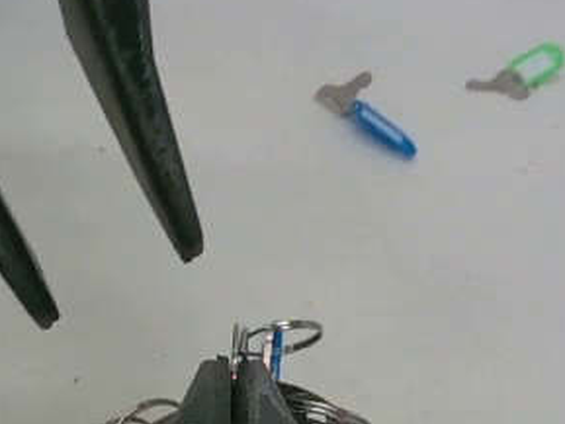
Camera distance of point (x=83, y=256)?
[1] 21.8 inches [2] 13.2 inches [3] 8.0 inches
2
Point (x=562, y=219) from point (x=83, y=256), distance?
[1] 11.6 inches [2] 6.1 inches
1
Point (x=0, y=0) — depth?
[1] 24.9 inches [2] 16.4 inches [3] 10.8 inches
2
